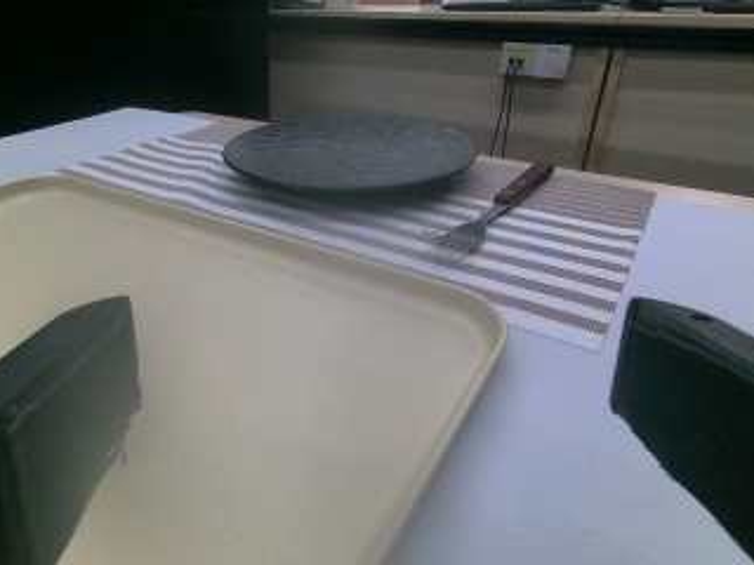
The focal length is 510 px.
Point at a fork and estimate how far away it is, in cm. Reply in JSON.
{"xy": [486, 215], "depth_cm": 34.6}
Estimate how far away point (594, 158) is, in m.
1.382
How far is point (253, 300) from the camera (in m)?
0.257
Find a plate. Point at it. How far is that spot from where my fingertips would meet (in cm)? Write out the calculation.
Where the fingertips would meet: at (366, 321), depth ≈ 11.2 cm
Plate: at (352, 149), depth ≈ 46.3 cm
Forward = object depth − fingertip depth = 46.3 − 11.2 = 35.1 cm
Right of the fingertips ≈ 1.5 cm
Down from the fingertips ≈ -13.0 cm
Total distance = √(forward² + right² + down²) = √(35.1² + 1.5² + (-13.0)²) = 37.5 cm
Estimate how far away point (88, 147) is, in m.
0.518
